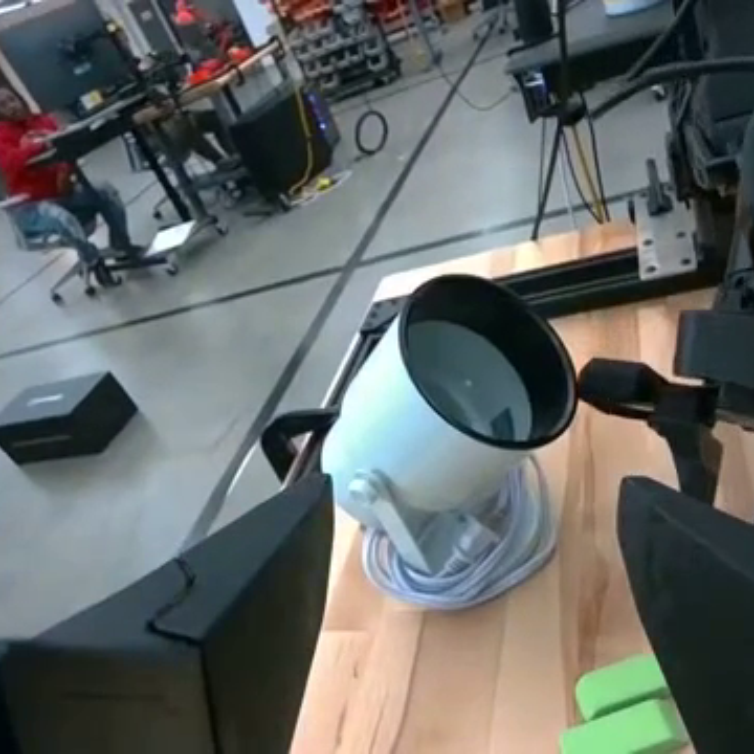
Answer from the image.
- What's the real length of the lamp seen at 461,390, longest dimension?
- ~20.3 centimetres
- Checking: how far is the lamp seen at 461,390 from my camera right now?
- ~45.6 centimetres
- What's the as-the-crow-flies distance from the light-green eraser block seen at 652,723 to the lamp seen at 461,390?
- ~22.2 centimetres
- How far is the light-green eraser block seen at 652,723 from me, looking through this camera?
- ~32.8 centimetres
